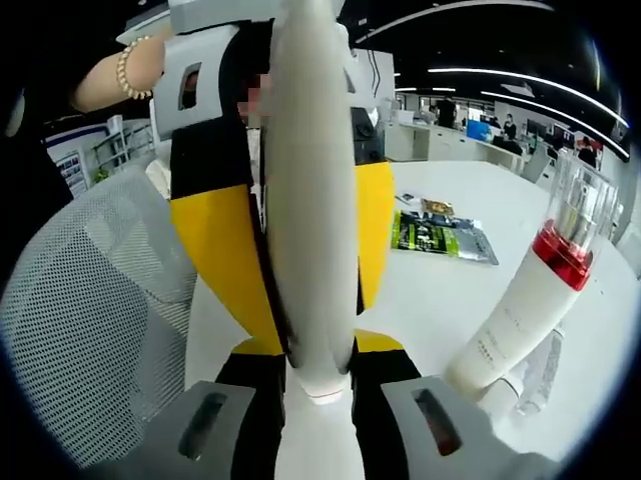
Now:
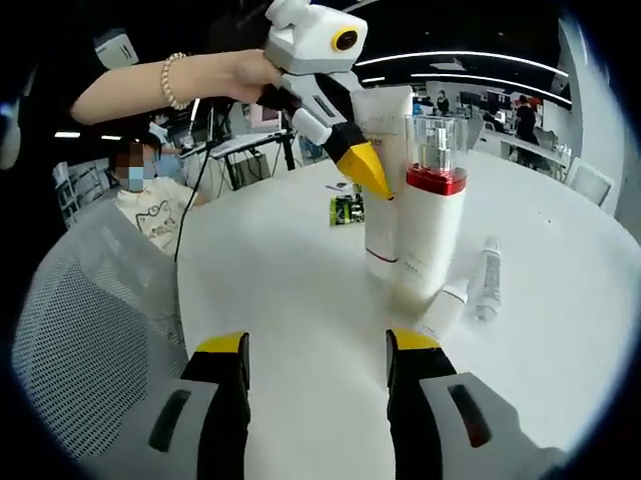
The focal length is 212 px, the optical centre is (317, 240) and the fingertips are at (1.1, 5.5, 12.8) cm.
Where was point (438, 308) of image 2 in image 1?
[494, 397]
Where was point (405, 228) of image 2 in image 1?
[501, 304]
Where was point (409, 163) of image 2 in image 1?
[546, 226]
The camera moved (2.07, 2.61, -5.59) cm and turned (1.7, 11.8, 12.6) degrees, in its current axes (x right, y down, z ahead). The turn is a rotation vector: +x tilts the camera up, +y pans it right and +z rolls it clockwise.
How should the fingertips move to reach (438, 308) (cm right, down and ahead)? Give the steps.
Match in image 1: (494, 397)
Lens distortion: too large to triangulate
Estimated depth ≈ 14.7 cm
Right of the camera ≈ 9.9 cm
Down from the camera ≈ 5.6 cm
From the fingertips = (right, down, depth) - fingertips = (9.9, 5.6, 14.7) - (1.1, 5.5, 12.8) = (8.8, 0.1, 1.9) cm
Would closing now pinch that exact spot? no
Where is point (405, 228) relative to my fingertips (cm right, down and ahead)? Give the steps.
Match in image 1: (501, 304)
Lens distortion: too large to triangulate
Estimated depth ≈ 15.1 cm
Right of the camera ≈ 6.6 cm
Down from the camera ≈ -0.9 cm
From the fingertips = (right, down, depth) - fingertips = (6.6, -0.9, 15.1) - (1.1, 5.5, 12.8) = (5.5, -6.4, 2.3) cm
Would closing now pinch that exact spot? no
